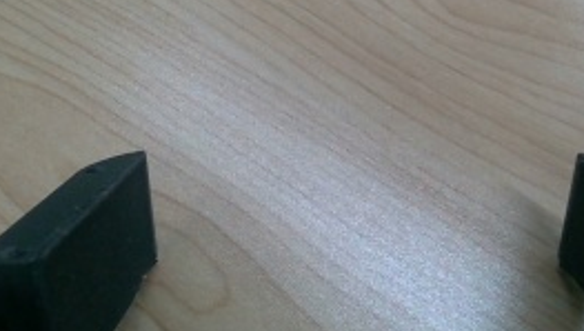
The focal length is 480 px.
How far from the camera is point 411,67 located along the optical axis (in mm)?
120

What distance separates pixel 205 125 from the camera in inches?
4.57

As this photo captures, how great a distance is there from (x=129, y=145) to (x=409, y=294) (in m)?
0.071

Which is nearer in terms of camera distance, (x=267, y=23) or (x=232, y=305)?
(x=232, y=305)

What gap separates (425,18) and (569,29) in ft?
0.127

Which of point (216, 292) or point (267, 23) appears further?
point (267, 23)

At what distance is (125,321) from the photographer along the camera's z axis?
0.098 m

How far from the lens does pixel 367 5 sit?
130mm

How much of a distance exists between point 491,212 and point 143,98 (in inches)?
3.39

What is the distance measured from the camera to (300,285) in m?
0.099

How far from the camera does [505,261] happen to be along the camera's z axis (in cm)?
9.9

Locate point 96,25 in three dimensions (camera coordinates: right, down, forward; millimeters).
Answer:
(-52, -38, 131)

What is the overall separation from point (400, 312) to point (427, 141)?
0.130 feet

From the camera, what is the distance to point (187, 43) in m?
0.127

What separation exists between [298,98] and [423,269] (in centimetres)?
4.9

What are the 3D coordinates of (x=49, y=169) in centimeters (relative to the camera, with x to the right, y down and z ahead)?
(-5.5, 0.1, 11.3)

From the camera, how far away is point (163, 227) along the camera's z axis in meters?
0.106

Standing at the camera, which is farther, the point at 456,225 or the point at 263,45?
the point at 263,45

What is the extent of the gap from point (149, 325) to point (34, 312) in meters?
0.039

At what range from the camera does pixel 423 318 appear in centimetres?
9.5

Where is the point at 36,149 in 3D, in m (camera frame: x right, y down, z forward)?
(-0.060, -0.004, 0.115)
